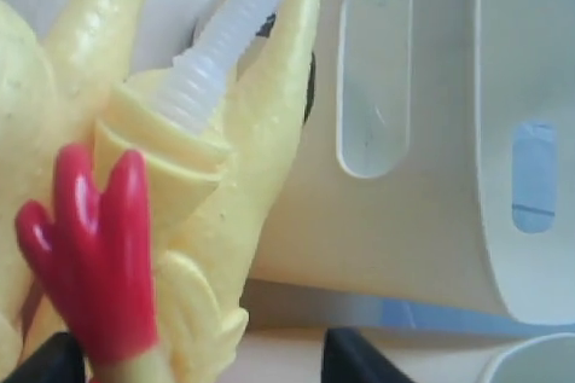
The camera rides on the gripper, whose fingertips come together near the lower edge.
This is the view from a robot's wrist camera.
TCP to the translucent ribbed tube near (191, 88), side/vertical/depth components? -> left by 0.2cm; up by 4.8cm; forward by 5.6cm
